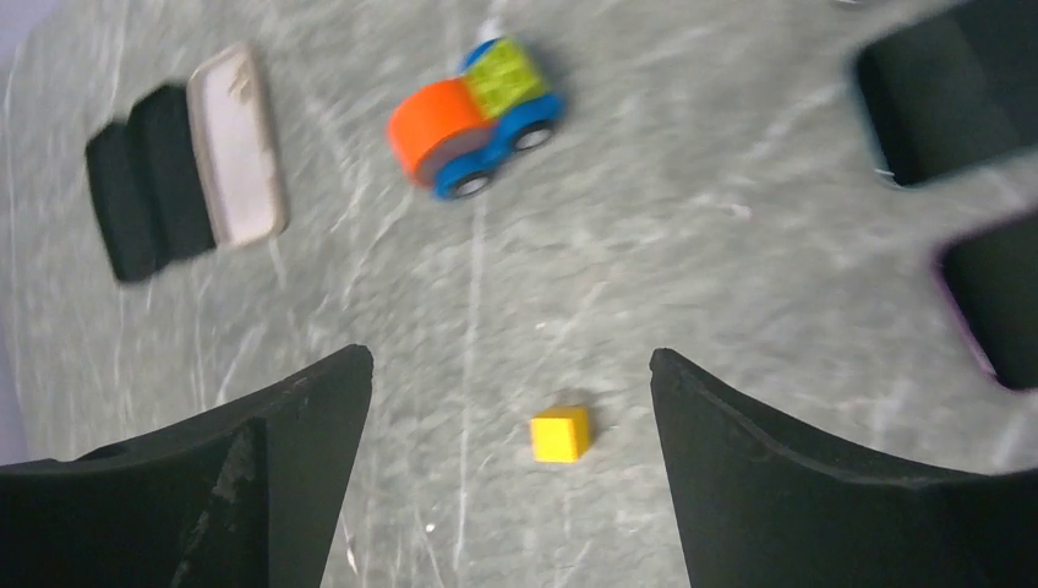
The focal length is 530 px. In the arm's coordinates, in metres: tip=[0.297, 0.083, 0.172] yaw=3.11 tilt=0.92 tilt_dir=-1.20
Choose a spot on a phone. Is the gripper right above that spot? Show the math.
Phone: at (985, 263)
Where the gripper would land: (653, 313)
Error right in the picture ≈ 0.144 m
Error up in the picture ≈ 0.028 m
Picture right, in the arm's axes = (cos(yaw), sin(yaw)) = (cos(3.11), sin(3.11)) = (-1.000, 0.032)
Picture up, in the arm's axes = (-sin(yaw), cos(yaw)) = (-0.032, -1.000)
Move = error right * picture right + error up * picture up = 0.144 * (-1.000, 0.032) + 0.028 * (-0.032, -1.000) = (-0.145, -0.023) m
New position = tip + move = (0.297, 0.083) + (-0.145, -0.023) = (0.152, 0.060) m
Length of the move = sqrt((-0.145)^2 + (-0.023)^2) = 0.147 m
Lined up (within 0.02 m)? 0.147 >= 0.02, so no
